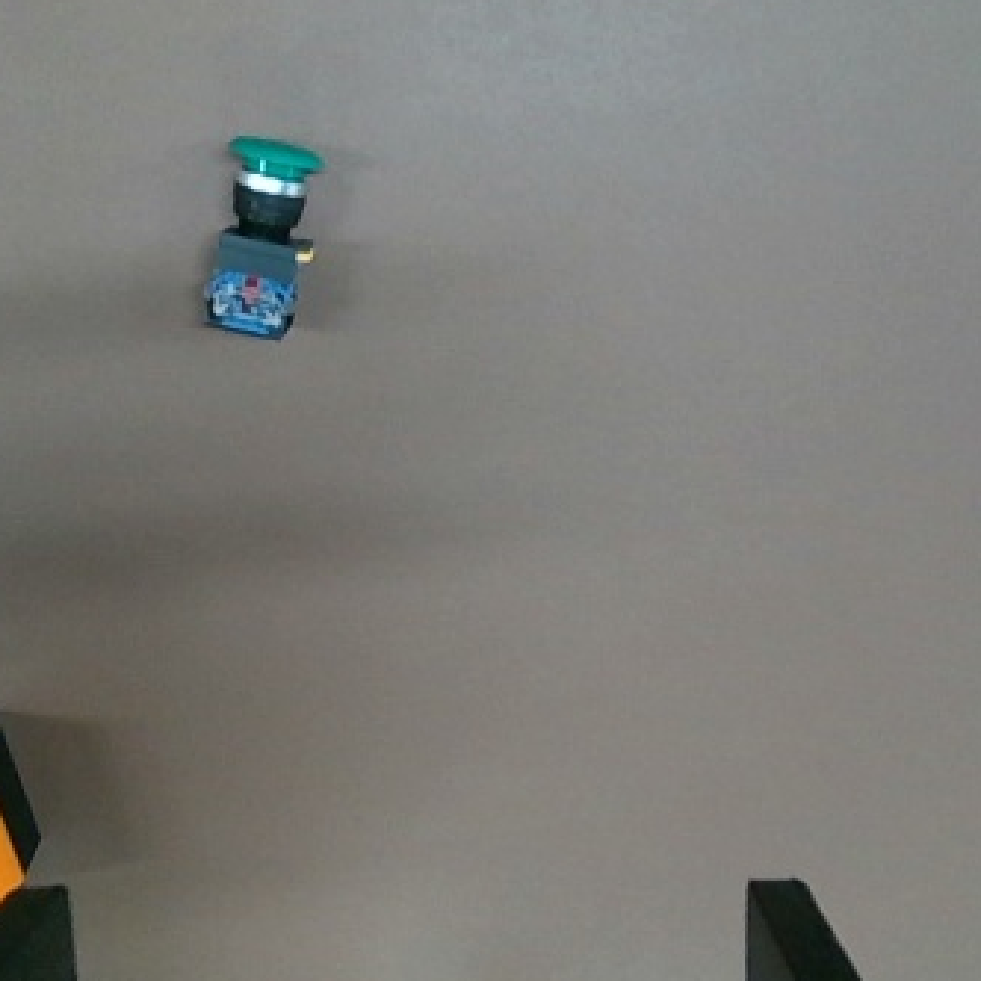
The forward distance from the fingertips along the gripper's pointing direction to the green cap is 323mm.
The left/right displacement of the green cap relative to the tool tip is 73mm to the left.
